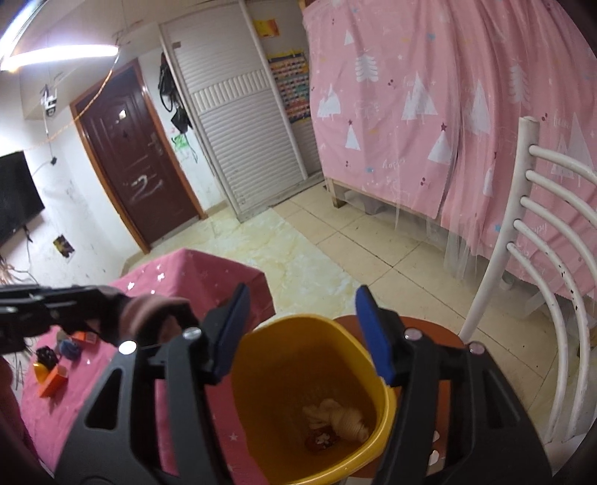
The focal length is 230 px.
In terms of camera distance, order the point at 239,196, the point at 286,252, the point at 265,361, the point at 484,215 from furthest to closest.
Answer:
1. the point at 239,196
2. the point at 286,252
3. the point at 484,215
4. the point at 265,361

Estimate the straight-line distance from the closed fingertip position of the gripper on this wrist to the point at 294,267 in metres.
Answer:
1.255

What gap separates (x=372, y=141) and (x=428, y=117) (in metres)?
0.371

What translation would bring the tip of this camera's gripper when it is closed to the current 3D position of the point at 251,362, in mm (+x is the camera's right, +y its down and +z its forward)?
(-79, 157, 178)

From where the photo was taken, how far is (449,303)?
0.845m

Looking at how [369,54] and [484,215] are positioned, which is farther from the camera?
[369,54]

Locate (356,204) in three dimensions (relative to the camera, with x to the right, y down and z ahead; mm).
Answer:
(391, -223, 1633)

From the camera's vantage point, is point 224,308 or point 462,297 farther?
point 462,297

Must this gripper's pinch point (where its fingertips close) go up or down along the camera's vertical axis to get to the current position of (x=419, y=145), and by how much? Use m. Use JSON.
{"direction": "up", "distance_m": 0.438}

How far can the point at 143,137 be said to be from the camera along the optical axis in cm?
181.5

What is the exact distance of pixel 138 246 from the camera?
2184 millimetres

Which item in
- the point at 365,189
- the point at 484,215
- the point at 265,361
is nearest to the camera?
the point at 265,361

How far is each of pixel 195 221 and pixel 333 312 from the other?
203.5 centimetres

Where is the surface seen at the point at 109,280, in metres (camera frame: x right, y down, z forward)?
(-1.906, 0.445, 1.635)

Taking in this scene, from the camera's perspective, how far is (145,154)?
6.239ft

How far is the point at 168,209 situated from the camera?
2246 mm

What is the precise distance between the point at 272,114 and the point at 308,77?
21.43 inches

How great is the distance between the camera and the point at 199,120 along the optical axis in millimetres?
1521

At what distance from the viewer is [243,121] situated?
169.1cm

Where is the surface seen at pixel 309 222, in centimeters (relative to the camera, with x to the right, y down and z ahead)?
(4.8, -9.9, 172.0)

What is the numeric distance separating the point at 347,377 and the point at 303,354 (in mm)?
92

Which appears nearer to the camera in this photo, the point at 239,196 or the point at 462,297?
the point at 462,297

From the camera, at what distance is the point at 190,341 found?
6.9 cm

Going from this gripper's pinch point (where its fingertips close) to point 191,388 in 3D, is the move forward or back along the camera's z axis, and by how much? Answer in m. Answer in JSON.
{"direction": "back", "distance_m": 0.079}

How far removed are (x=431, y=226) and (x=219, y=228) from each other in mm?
1821

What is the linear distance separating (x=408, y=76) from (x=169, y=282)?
3.707ft

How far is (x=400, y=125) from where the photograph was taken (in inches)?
36.55
